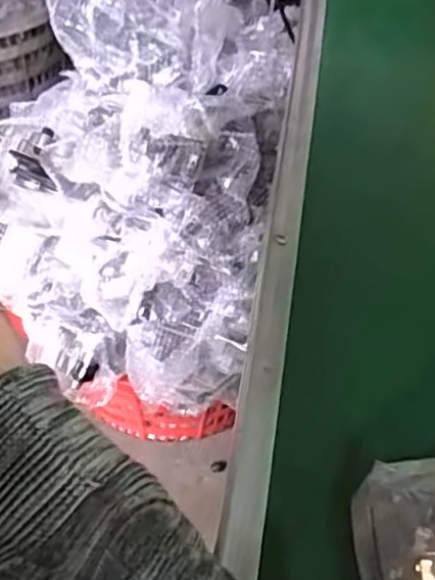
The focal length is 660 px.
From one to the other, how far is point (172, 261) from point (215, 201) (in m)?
0.093

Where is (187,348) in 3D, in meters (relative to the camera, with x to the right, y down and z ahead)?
(-0.035, 0.070, 0.761)

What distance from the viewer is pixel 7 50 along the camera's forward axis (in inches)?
52.68

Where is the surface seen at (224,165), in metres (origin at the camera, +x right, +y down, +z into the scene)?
(0.007, -0.132, 0.743)

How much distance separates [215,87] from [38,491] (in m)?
0.667

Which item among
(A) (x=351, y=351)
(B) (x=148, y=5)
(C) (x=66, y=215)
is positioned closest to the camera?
(A) (x=351, y=351)

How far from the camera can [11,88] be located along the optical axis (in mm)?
1405

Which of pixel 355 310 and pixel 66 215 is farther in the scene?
pixel 66 215

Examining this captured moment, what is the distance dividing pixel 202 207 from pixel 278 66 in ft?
0.596

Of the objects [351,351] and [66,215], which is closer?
[351,351]

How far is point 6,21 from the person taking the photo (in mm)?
1266

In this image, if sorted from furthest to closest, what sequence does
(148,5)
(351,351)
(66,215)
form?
1. (148,5)
2. (66,215)
3. (351,351)

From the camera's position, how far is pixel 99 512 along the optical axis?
0.620 feet

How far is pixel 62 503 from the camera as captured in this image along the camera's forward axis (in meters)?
0.187

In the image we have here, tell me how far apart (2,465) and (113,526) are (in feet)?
0.124

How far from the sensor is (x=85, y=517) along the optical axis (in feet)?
0.615

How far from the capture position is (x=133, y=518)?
0.626 feet

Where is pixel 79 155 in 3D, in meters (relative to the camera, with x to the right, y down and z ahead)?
(-0.143, -0.135, 0.700)

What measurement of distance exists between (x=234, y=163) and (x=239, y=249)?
9.7 centimetres

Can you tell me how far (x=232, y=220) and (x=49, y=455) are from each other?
592mm

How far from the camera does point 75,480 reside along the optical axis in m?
0.190

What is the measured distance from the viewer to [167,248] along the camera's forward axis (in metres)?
0.737

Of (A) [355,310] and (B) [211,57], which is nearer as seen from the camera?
(A) [355,310]
